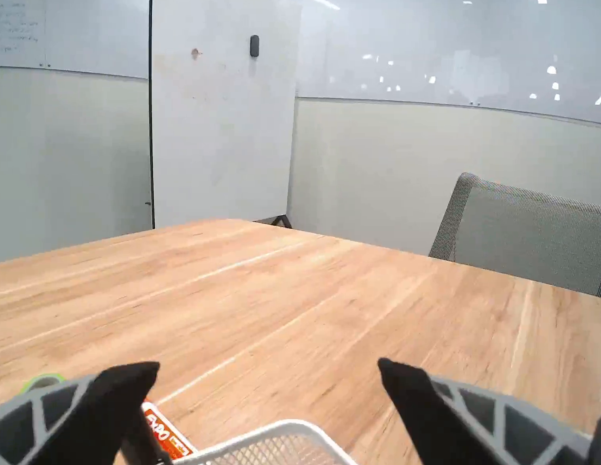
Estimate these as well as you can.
which nearer the spot at (197, 147) vs the spot at (298, 12) = spot at (197, 147)
the spot at (173, 112) depth (meters) = 2.01
the spot at (552, 258) or the spot at (524, 108) in front = spot at (552, 258)
spatial distance the spot at (552, 258) to the spot at (496, 20) (meters) = 1.90
Euclidean distance the spot at (468, 20) to the spot at (298, 12) (meters) = 1.10
the spot at (496, 20) depth from viewpoint (meters) = 2.16
viewer distance to the spot at (468, 20) (meters) = 2.24
